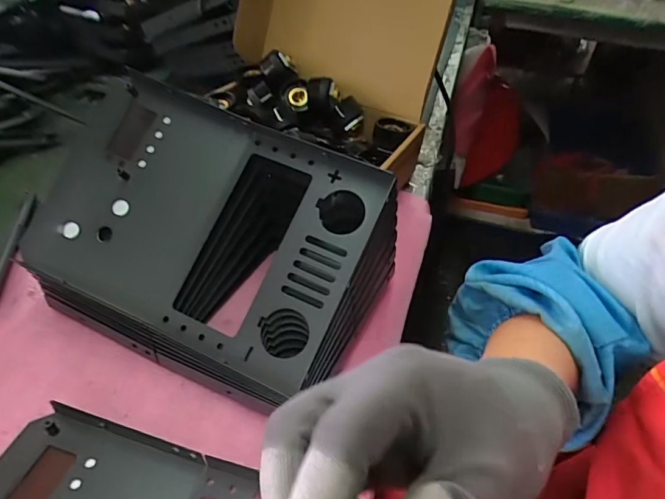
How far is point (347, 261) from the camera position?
0.302 m

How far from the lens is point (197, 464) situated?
0.268 metres

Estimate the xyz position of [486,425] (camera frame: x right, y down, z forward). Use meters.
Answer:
(0.055, 0.063, 0.171)

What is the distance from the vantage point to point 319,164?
0.326 meters

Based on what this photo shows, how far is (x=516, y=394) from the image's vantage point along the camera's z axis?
190mm

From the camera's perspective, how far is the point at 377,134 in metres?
0.473

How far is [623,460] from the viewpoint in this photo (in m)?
0.255

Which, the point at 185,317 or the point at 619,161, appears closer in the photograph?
the point at 185,317

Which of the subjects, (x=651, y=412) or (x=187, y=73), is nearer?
(x=651, y=412)

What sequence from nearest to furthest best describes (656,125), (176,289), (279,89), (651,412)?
(651,412) → (176,289) → (279,89) → (656,125)

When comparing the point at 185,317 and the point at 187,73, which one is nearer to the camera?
the point at 185,317

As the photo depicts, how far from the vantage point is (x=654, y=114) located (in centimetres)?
136.5

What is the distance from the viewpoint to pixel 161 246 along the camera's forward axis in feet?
1.075

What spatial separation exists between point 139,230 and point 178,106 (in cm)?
9.3

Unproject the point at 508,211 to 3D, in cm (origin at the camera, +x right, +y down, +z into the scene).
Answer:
(56.1, -12.2, 153.1)

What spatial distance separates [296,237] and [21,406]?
194 mm

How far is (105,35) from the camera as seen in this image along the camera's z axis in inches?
25.42

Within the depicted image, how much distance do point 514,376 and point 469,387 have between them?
4.2 cm

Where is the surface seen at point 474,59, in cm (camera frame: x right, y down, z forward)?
(26.9, -35.9, 90.7)

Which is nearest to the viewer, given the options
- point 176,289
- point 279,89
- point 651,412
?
point 651,412

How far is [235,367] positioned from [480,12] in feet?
3.181

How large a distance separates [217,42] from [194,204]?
1.057ft

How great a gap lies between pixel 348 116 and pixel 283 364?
0.277m
